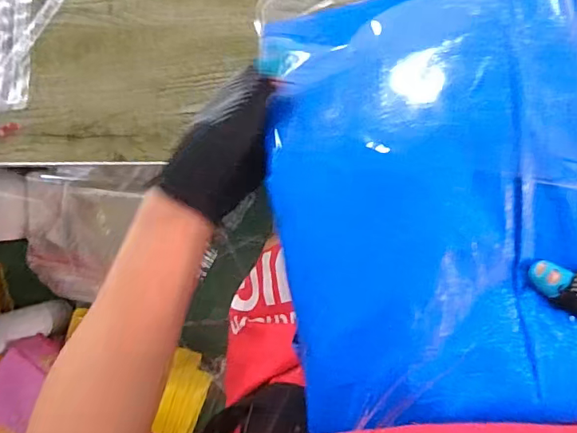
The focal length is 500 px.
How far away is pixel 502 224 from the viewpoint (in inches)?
12.40

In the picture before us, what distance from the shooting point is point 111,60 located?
1.554 ft

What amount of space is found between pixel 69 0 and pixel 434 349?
1.478 ft

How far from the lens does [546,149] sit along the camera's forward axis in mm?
308

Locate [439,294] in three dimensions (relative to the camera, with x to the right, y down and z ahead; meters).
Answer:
(0.099, 0.051, 0.315)

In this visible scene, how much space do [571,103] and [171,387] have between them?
794 millimetres

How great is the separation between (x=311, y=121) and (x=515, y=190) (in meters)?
0.14

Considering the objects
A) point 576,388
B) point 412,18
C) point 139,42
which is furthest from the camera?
point 139,42

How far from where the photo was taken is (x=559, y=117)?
308 mm

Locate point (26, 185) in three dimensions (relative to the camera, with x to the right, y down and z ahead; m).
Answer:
(-0.468, -0.056, 0.968)

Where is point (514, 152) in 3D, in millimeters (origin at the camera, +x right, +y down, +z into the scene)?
(147, -41, 309)

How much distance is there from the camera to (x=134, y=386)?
1.188 ft

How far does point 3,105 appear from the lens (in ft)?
1.66

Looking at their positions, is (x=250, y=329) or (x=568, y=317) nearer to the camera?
(x=568, y=317)

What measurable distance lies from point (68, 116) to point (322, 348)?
13.04 inches

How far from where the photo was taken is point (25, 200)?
97.3cm

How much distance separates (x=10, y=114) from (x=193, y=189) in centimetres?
26.8

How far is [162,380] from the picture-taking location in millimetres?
380

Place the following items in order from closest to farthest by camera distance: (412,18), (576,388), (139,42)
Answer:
1. (576,388)
2. (412,18)
3. (139,42)

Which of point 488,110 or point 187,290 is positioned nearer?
point 488,110

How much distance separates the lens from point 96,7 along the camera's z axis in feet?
1.57

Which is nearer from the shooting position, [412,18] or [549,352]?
[549,352]

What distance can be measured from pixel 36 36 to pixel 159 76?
0.13 m
